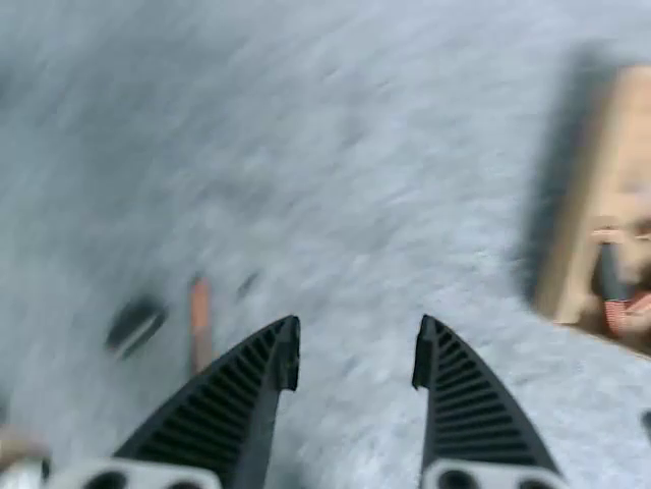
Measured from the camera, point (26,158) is 11 inches away.
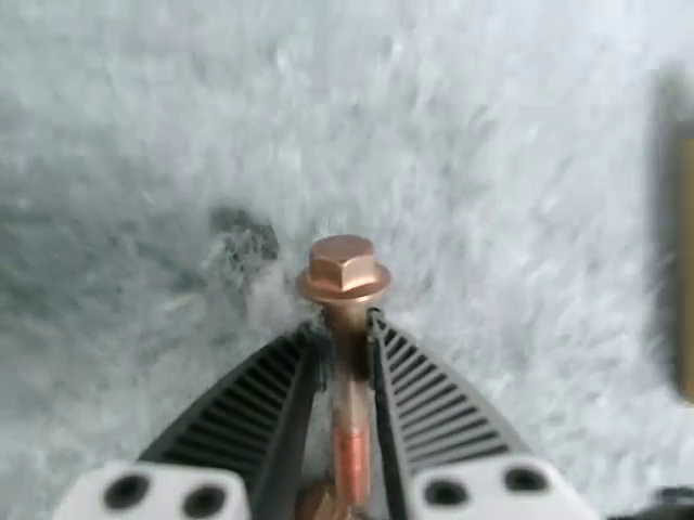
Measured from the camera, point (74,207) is 6 inches away.
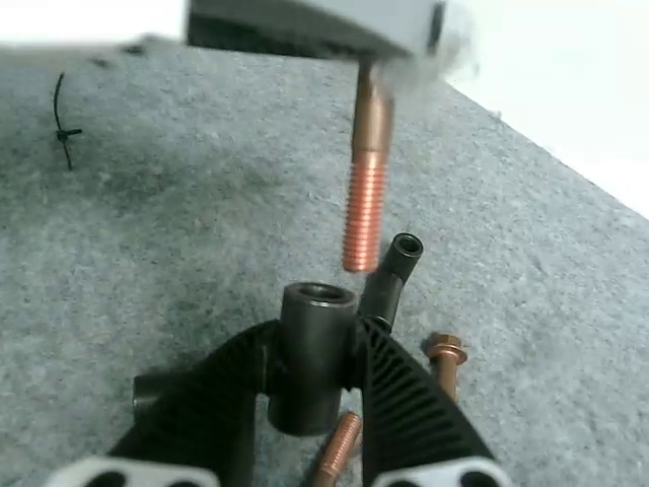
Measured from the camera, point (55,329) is 8 inches away.
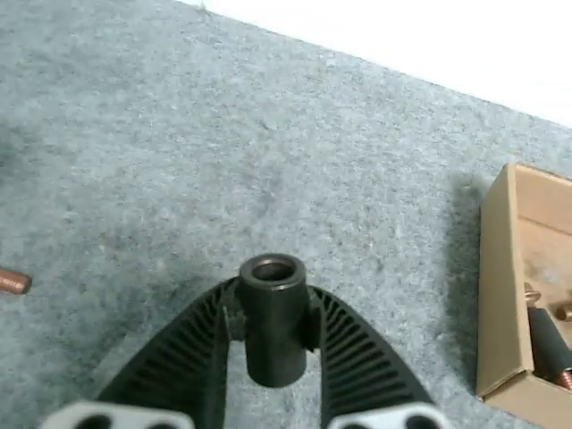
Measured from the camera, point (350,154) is 12 inches away.
